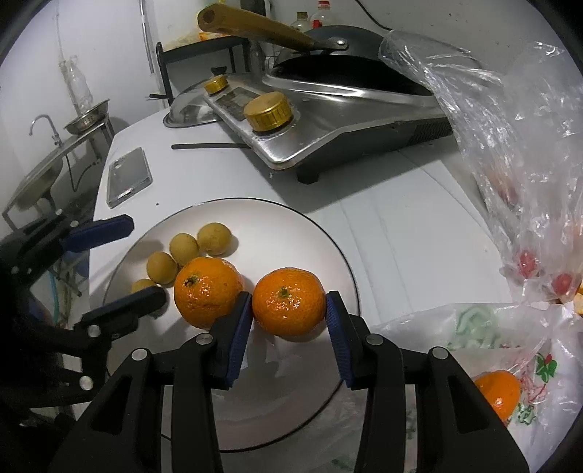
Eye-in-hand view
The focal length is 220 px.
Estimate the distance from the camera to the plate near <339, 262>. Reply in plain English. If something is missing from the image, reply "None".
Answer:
I'd estimate 0.136 m.
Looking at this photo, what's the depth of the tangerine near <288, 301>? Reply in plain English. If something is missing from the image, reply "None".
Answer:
About 0.104 m.
